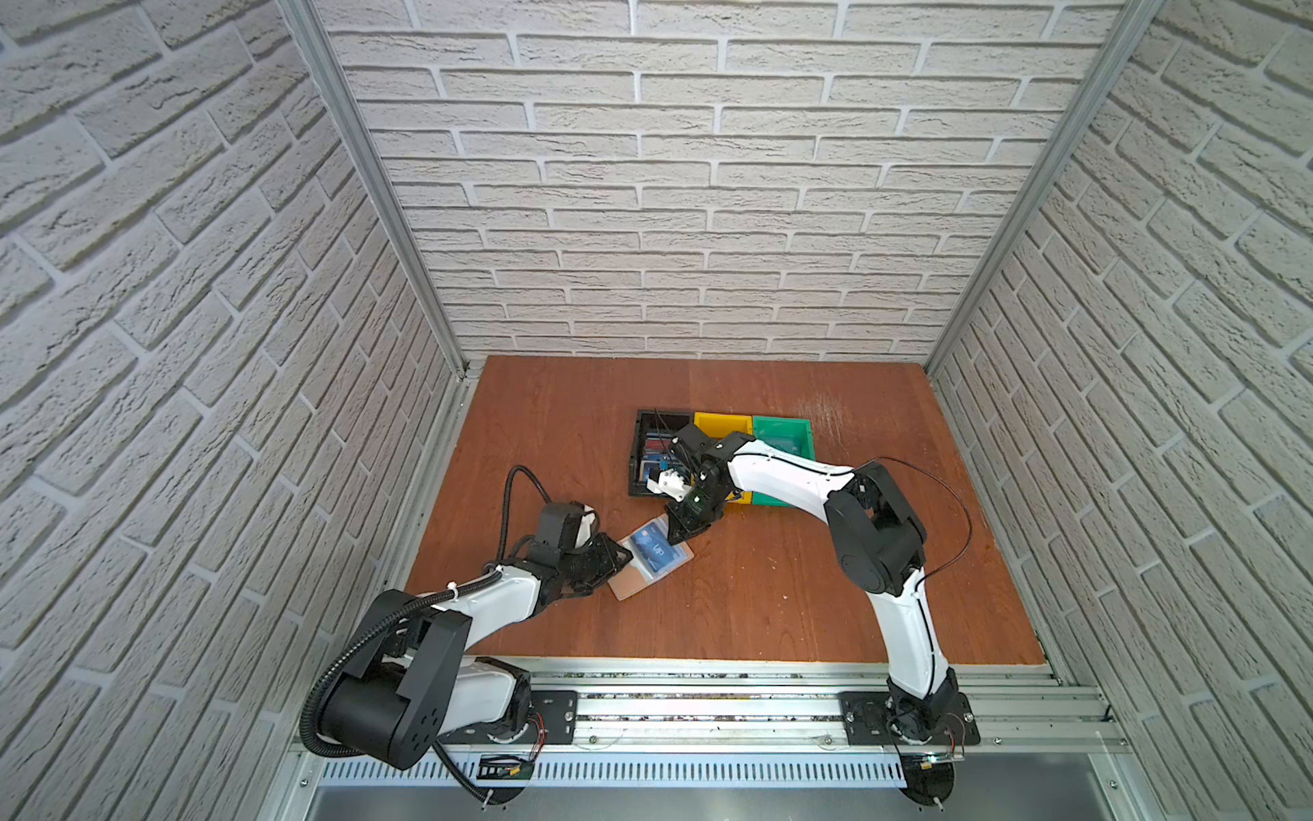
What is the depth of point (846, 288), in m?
1.126
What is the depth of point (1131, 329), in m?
0.734
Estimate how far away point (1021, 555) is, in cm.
96.5
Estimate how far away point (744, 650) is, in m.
0.826
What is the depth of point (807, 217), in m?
0.991
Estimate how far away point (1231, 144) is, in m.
0.602
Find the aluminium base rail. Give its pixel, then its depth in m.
(632, 713), 0.771 m
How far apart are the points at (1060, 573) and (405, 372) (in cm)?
129.9
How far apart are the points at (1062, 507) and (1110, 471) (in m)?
0.121
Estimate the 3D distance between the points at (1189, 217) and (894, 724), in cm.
80.8
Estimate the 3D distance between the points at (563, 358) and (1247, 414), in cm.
117.9
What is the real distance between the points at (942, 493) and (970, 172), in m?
0.624
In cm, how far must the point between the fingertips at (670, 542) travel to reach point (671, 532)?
2.8
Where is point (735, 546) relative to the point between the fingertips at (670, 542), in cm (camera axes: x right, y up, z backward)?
12.4, -1.5, -2.8
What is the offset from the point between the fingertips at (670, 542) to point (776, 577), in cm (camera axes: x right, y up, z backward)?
19.5, -6.2, 0.7
